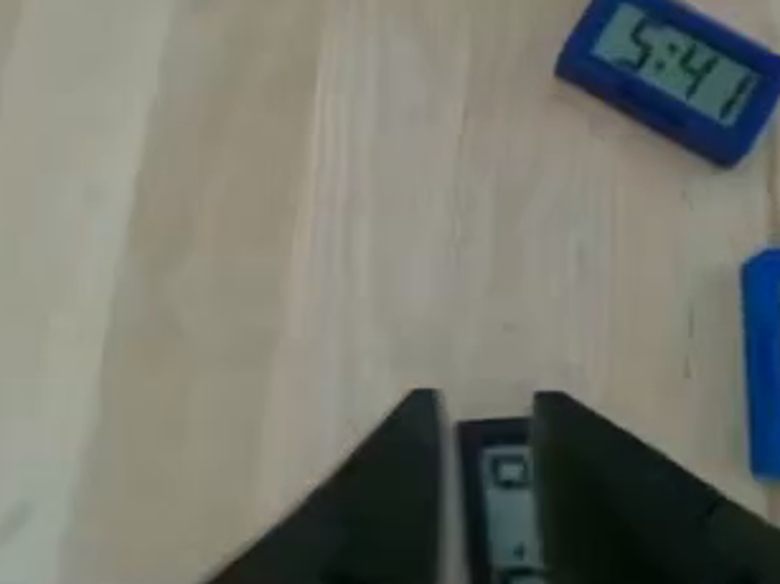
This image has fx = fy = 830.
Q1. Okay, and how long is the small blue digital clock located at 674,67?
A1. 6.1 cm

Q2. Is the small blue digital clock located at 674,67's width under 6 cm? Yes or no?
A2. yes

